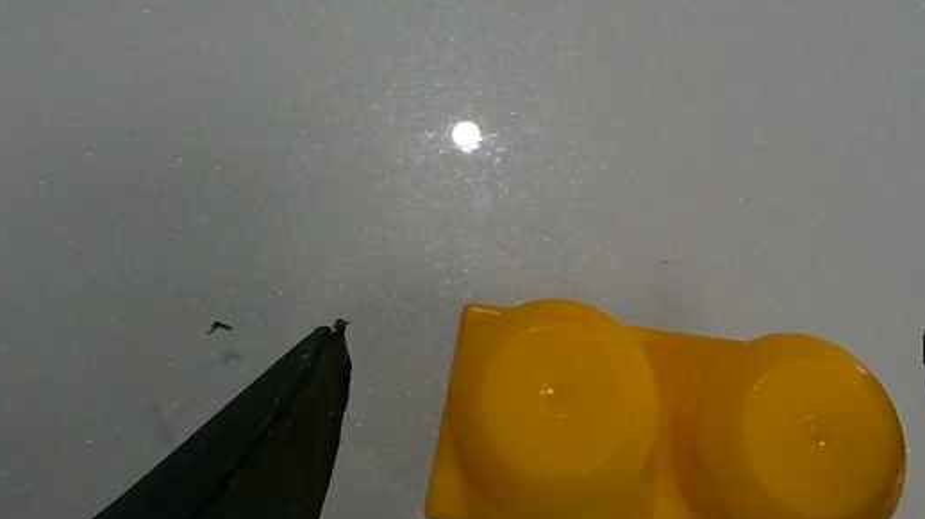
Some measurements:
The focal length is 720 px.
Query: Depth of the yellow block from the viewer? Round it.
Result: 9 centimeters.
